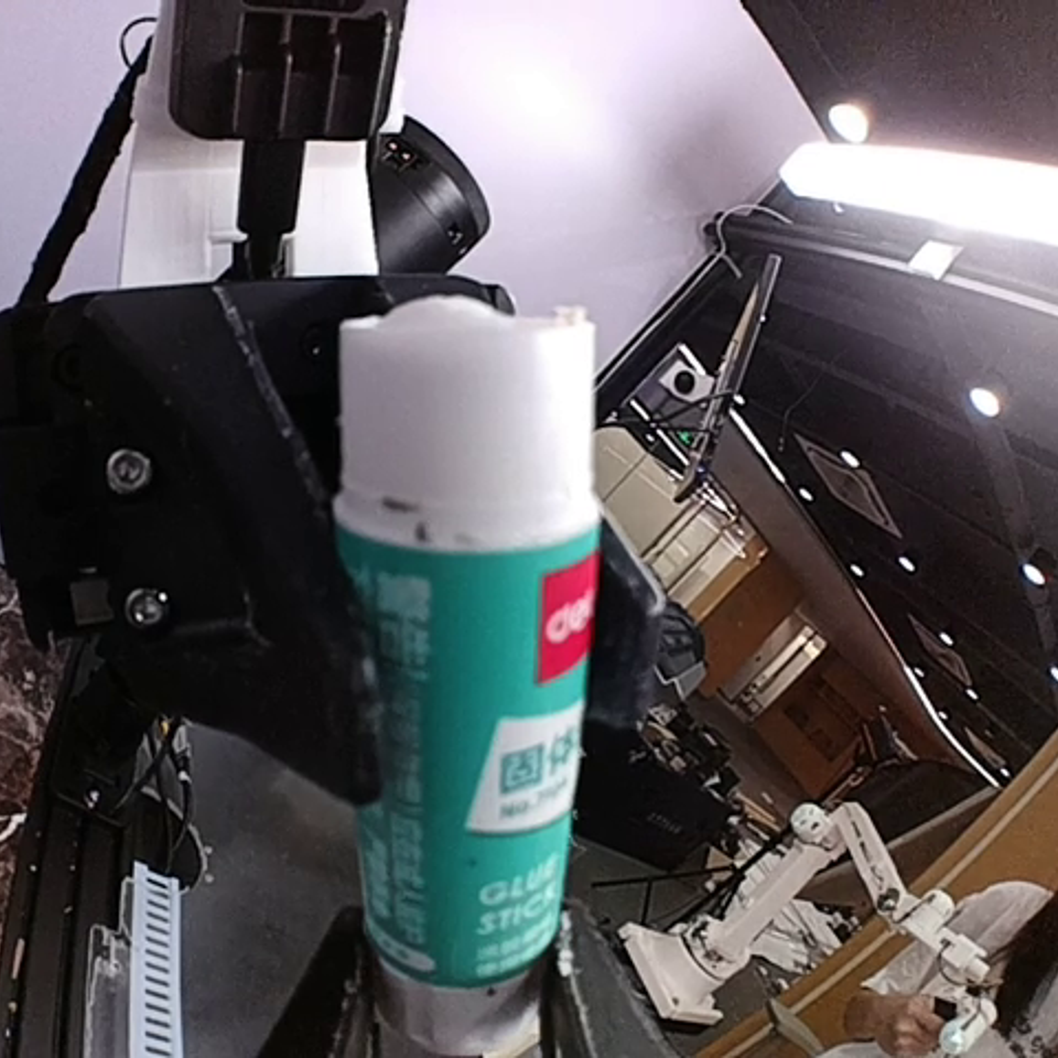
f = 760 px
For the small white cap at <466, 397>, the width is 0.020 metres.
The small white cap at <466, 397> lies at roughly 0.057 metres from the camera.
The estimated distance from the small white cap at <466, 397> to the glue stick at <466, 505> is 0.009 metres.
